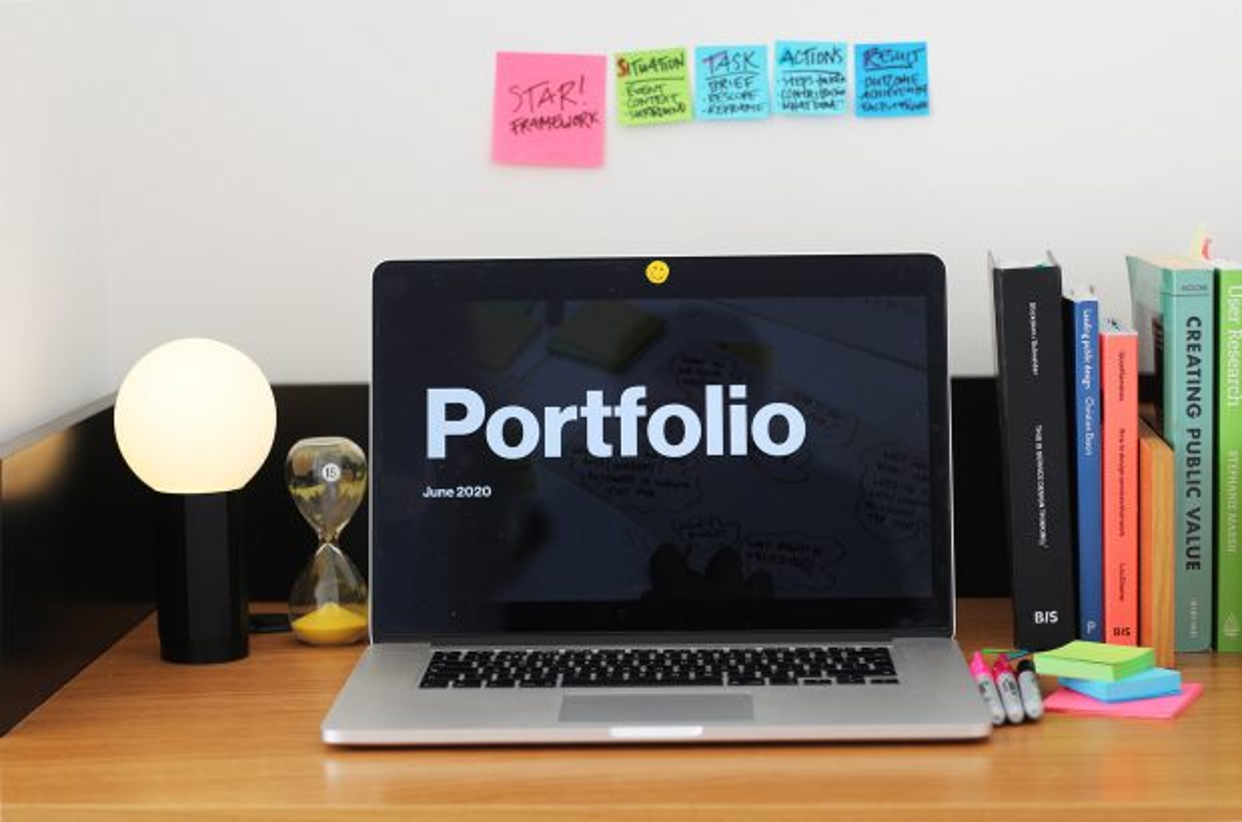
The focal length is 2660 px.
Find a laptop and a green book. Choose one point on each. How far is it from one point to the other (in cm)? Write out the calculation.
Laptop: pixel (660, 502), depth ≈ 165.4 cm
Green book: pixel (1182, 422), depth ≈ 164.6 cm
Difference in the image plane ≈ 32.8 cm
Depth difference = 165.4 - 164.6 = 0.8 cm
Straight-line distance = √(difference in the image plane² + depth difference²) = √(32.8² + 0.8²) = 32.8 cm
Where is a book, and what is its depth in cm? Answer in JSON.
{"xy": [1034, 452], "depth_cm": 163.5}
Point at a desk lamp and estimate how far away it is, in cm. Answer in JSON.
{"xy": [199, 484], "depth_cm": 164.6}
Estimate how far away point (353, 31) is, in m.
1.83
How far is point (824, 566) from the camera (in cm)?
164.5
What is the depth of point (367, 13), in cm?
183.1
